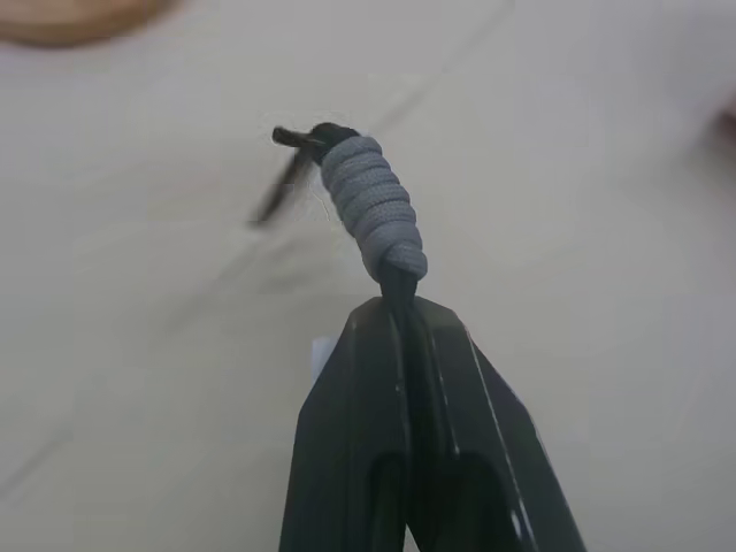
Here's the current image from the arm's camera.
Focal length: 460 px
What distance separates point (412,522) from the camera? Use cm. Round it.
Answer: 6 cm
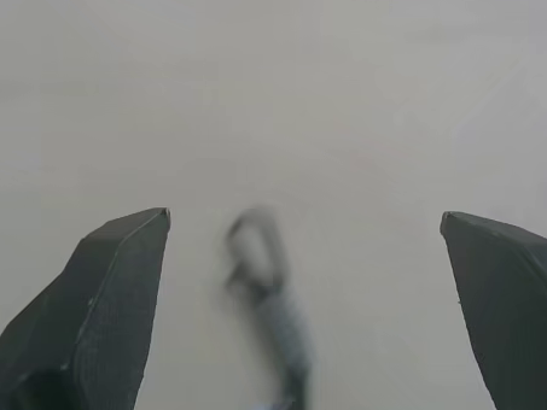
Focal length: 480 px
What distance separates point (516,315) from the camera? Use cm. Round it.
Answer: 7 cm
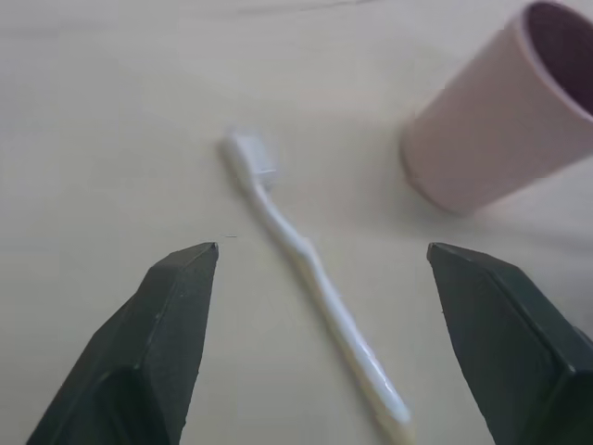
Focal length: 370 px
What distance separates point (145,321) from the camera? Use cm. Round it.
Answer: 6 cm
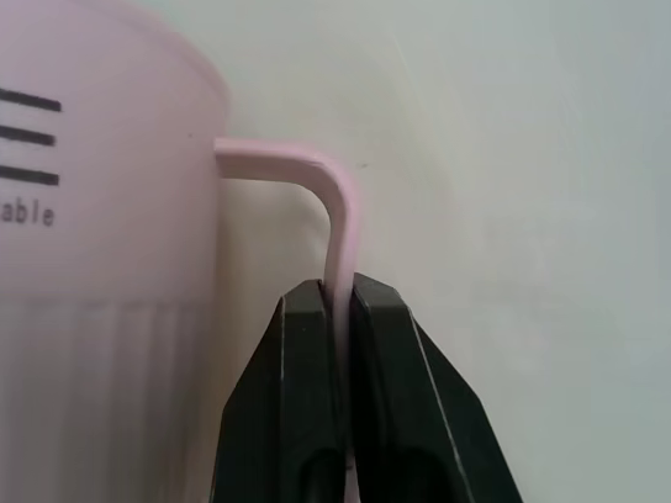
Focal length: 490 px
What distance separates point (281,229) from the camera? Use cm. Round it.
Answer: 11 cm
